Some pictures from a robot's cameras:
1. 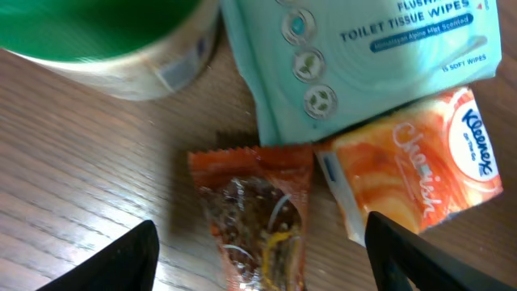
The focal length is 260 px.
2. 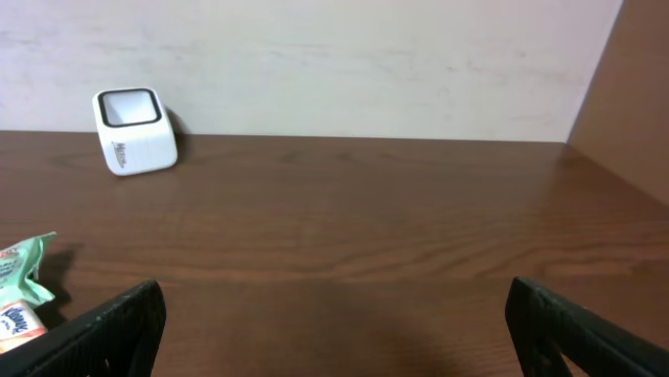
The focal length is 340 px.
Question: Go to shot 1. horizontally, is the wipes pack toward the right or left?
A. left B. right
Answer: B.

